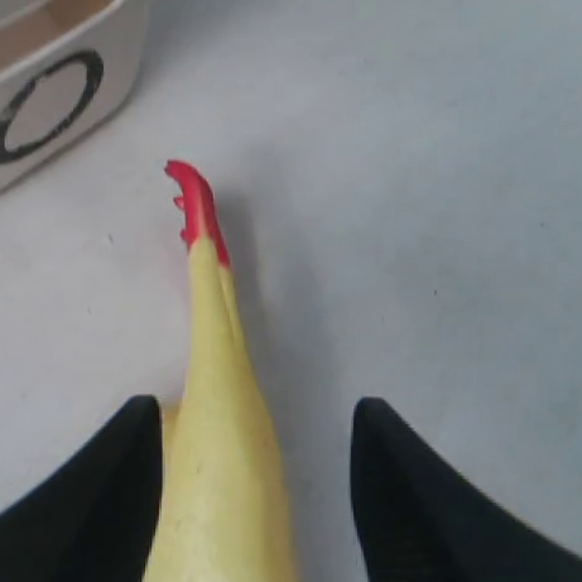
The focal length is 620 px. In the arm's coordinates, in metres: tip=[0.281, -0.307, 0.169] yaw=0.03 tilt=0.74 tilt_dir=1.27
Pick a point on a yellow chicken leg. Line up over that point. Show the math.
Yellow chicken leg: at (225, 442)
Where the gripper would land: (140, 470)
Error right in the picture ≈ 0.018 m
Error up in the picture ≈ 0.006 m
Picture right, in the arm's axes = (cos(yaw), sin(yaw)) = (cos(0.03), sin(0.03)) = (1.000, 0.030)
Picture up, in the arm's axes = (-sin(yaw), cos(yaw)) = (-0.030, 1.000)
Move = error right × picture right + error up × picture up = 0.018 × (1.000, 0.030) + 0.006 × (-0.030, 1.000) = (0.018, 0.007) m
Target = tip + move = (0.281, -0.307) + (0.018, 0.007) = (0.299, -0.300) m
Distance to move = √(0.018² + 0.007²) = 0.019 m
Lined up before moving (within 0.02 m)? 0.019 < 0.02, so yes
